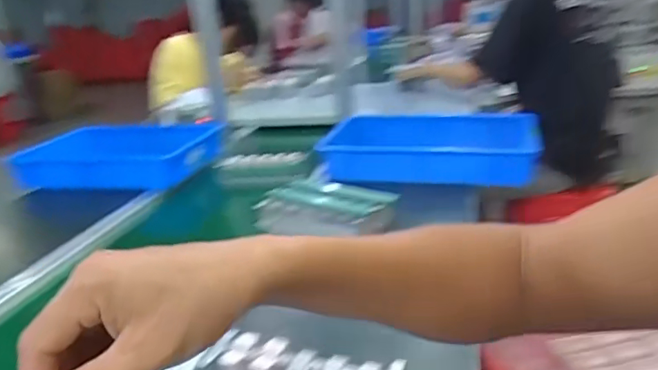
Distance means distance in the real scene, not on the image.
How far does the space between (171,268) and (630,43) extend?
2.35 metres

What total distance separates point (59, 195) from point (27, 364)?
1070 millimetres

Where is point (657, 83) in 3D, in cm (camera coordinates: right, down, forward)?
(126.2, -38.9, 204.2)

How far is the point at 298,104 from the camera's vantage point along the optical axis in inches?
73.35

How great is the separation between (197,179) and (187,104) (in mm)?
456

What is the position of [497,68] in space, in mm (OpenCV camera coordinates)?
(487, -335, 1539)

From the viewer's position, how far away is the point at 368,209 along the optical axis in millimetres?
840

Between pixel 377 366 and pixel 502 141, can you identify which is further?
pixel 502 141

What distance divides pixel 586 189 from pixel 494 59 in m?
0.48

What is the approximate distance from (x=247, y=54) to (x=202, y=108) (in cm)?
70.1

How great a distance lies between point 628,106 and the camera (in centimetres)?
199.7

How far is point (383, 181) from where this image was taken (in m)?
1.08

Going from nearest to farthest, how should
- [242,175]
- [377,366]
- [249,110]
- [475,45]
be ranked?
[377,366], [242,175], [249,110], [475,45]

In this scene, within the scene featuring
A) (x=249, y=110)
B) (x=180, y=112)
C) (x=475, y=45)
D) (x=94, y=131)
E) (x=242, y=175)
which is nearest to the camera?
(x=242, y=175)

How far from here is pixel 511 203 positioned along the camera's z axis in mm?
1599

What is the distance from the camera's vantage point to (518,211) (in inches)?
63.21

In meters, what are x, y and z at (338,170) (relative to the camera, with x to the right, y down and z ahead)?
(0.019, -0.030, 1.093)

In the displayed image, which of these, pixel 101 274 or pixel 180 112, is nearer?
pixel 101 274

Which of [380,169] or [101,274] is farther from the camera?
[380,169]

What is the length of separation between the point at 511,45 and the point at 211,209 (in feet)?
3.03

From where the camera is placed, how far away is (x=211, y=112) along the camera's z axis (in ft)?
5.15

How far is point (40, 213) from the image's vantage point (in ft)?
4.09

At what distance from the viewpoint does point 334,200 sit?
2.842 ft
